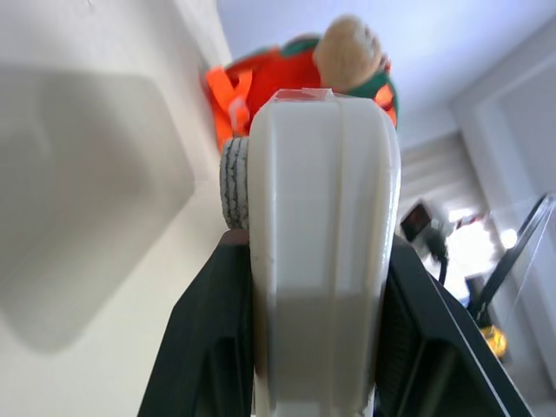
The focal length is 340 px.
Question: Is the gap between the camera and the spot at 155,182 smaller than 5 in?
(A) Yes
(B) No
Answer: (B) No

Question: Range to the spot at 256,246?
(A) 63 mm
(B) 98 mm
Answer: (A) 63 mm

